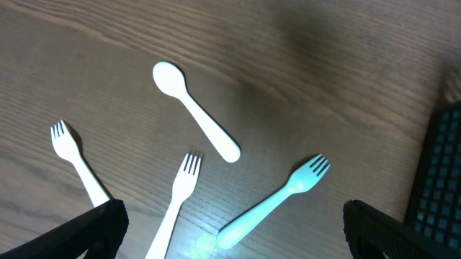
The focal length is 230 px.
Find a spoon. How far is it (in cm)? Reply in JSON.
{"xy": [168, 78], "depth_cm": 29.6}
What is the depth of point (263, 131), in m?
0.285
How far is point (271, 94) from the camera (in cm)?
29.0
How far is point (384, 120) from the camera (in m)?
0.277
